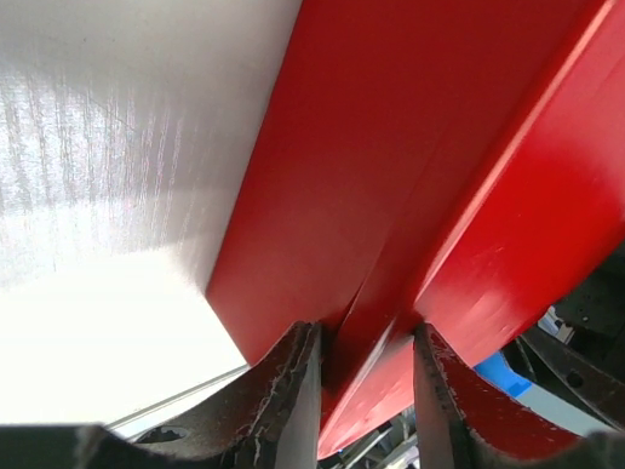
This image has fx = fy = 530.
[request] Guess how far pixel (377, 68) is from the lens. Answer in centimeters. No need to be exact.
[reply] approx. 11 centimeters
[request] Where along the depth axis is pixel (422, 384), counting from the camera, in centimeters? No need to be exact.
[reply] approx. 10 centimeters
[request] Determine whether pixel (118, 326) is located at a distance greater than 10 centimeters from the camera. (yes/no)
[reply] yes
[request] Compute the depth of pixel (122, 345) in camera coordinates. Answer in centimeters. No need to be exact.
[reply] approx. 20 centimeters
